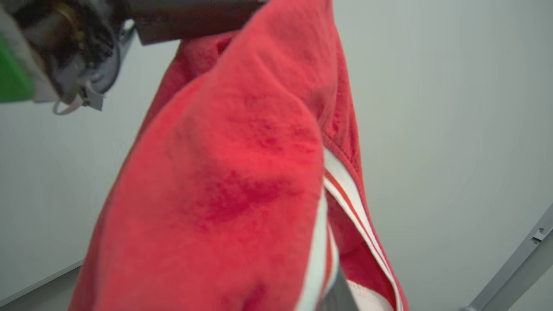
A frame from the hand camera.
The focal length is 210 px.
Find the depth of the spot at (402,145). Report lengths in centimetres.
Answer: 51.7 centimetres
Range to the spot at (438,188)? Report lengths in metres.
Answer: 0.503 metres
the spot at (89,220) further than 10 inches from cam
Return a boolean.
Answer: true
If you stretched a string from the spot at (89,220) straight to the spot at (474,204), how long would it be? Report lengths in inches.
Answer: 36.9 inches
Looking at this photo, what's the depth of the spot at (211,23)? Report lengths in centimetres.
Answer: 9.8 centimetres
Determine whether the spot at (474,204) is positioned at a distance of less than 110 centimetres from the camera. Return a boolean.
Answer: true
